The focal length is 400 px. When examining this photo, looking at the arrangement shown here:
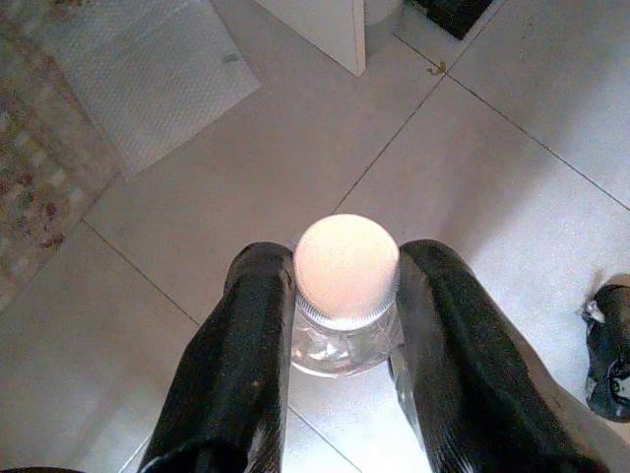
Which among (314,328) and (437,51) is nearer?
(314,328)

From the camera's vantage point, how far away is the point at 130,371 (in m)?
0.71

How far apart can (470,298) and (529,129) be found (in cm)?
65.4

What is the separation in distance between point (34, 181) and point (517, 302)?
864mm

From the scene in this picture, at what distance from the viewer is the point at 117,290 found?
0.72 metres

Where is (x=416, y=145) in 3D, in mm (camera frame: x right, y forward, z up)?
(158, 641, 144)

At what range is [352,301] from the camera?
9.3 cm

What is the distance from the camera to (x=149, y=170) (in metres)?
0.70

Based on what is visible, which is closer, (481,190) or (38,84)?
(481,190)

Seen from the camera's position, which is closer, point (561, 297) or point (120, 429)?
point (561, 297)

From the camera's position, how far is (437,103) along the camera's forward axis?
2.097ft

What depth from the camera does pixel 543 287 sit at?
0.61 m

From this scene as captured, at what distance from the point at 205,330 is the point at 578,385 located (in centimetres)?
70.8

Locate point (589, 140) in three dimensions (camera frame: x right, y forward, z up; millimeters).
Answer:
(415, 611, 145)

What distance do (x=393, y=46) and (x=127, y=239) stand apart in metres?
0.56

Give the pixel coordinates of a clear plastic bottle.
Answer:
(345, 297)

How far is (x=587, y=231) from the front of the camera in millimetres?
605

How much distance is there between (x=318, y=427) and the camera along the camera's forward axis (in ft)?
2.14
